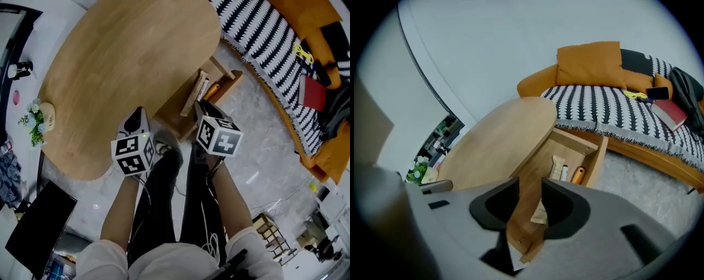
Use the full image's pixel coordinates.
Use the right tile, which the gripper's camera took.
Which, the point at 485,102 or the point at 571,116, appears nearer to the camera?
the point at 571,116

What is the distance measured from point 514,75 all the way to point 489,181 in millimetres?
873

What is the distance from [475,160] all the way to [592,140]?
498mm

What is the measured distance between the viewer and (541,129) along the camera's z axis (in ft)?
0.797

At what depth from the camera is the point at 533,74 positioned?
0.503m

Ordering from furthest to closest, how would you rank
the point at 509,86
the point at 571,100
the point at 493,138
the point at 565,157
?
the point at 509,86 → the point at 571,100 → the point at 493,138 → the point at 565,157

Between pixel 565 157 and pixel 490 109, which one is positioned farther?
pixel 490 109

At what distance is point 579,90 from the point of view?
1.493 ft

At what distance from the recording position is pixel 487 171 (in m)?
0.211

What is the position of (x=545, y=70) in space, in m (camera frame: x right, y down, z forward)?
(0.123, -0.528, 0.539)

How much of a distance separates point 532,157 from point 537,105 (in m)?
0.224

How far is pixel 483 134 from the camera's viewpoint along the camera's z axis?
36.5cm

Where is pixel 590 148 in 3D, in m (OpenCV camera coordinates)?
(0.180, 0.030, 0.210)

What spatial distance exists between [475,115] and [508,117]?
0.407 m

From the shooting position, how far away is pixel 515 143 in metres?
0.244

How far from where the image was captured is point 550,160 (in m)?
0.288

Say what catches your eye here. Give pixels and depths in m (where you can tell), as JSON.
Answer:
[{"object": "open drawer", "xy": [598, 158], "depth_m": 0.168}, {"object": "sofa", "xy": [594, 68]}, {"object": "beige sachet", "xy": [557, 165], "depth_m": 0.260}, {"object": "tan packet", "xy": [541, 215]}]

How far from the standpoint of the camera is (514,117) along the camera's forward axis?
0.355 meters
